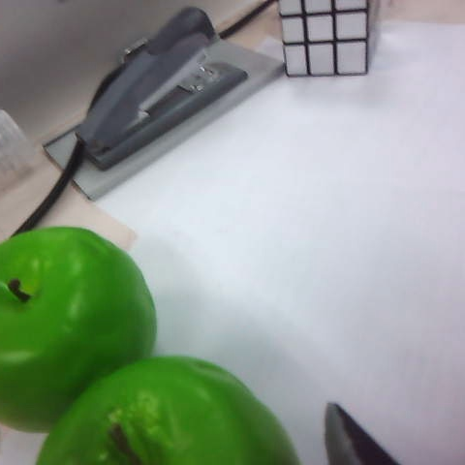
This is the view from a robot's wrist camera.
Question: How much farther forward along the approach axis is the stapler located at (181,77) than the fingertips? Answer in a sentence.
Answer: I'd say 10.3 inches.

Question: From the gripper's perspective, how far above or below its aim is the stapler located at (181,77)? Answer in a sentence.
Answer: Jog 1.0 inches up.

